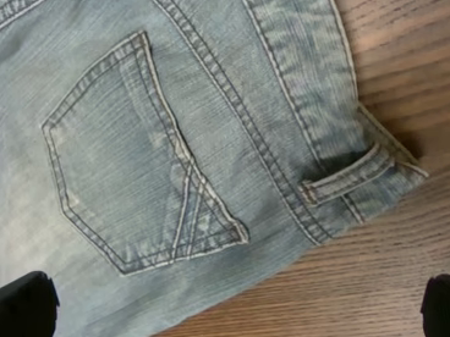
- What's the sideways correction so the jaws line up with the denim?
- 68 mm to the left.
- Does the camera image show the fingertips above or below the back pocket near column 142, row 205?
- Below.
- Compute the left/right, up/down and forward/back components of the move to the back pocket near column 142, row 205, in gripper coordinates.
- 63 mm to the left, 69 mm down and 148 mm forward.
